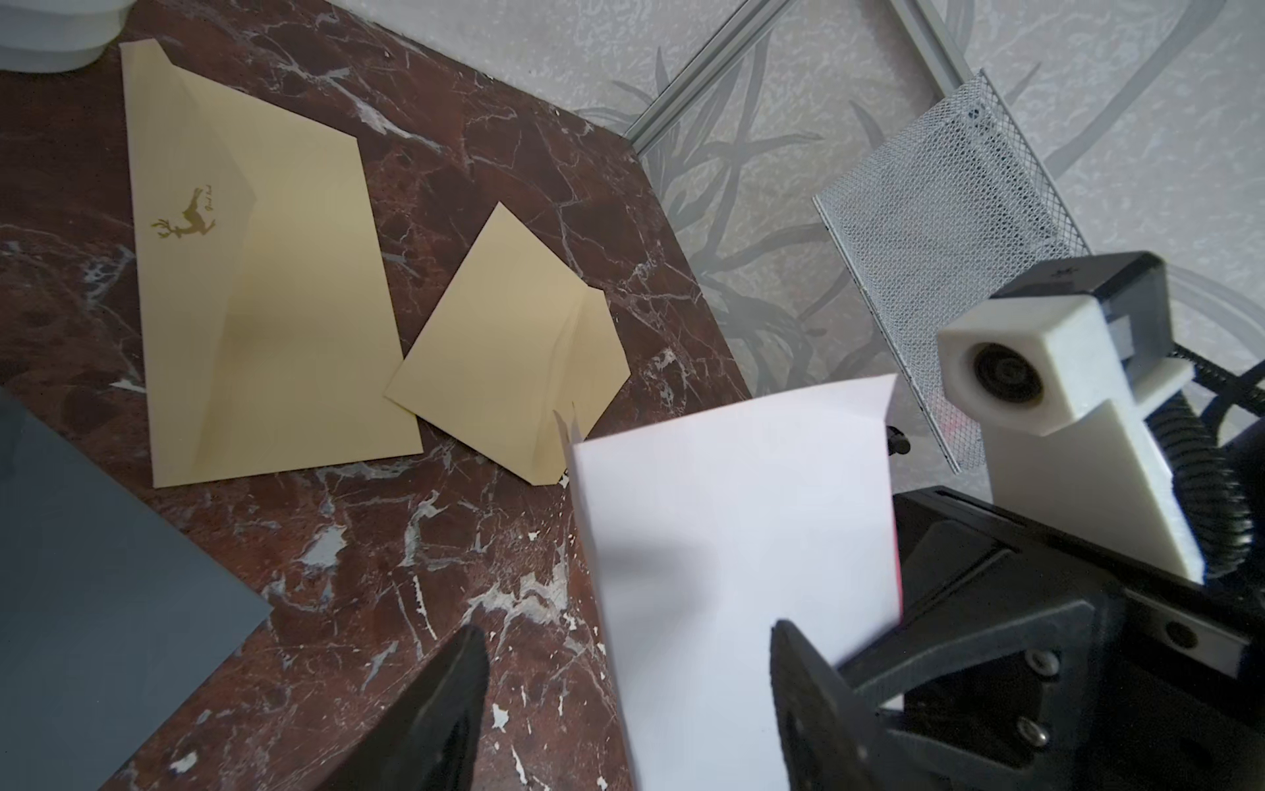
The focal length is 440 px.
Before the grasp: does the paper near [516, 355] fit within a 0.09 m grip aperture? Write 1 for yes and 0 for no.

0

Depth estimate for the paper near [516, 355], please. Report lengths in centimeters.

34.8 cm.

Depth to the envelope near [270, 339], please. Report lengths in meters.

0.228 m.

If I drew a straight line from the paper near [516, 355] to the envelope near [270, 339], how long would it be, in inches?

6.0 in.

